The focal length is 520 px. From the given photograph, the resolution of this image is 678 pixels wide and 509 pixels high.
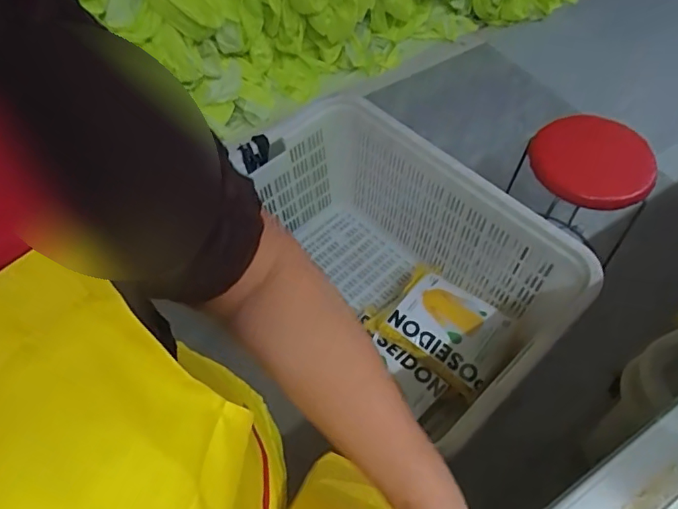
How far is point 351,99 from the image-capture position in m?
1.298

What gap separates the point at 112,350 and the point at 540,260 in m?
1.111

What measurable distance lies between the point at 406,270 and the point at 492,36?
113.6cm

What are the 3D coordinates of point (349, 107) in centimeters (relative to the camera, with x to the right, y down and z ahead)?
(2.8, -37.4, 130.9)

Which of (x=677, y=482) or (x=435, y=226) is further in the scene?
(x=435, y=226)

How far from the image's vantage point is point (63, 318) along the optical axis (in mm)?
180

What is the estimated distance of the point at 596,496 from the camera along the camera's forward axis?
0.422 meters

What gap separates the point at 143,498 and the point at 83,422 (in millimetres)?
42

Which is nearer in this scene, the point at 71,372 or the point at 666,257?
the point at 71,372

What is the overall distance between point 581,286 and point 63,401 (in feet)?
3.572

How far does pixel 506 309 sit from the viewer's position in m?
1.354

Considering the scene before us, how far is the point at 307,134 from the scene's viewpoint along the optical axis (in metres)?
1.373

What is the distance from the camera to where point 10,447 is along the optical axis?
165mm

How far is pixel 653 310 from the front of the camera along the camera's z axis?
1.367 meters

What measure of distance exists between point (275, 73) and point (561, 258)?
1181mm

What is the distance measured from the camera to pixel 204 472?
238 millimetres

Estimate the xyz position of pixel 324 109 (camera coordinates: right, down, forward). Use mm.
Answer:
(-37, -383, 1356)

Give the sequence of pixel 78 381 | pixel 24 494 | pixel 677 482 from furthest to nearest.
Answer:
pixel 677 482 → pixel 78 381 → pixel 24 494

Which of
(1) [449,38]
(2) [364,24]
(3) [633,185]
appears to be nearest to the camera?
(3) [633,185]

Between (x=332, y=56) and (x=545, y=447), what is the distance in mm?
1418

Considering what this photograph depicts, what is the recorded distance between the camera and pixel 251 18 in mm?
1698

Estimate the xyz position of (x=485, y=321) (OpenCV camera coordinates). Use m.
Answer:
(0.352, 0.161, 1.237)

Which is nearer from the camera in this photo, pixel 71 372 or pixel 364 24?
pixel 71 372
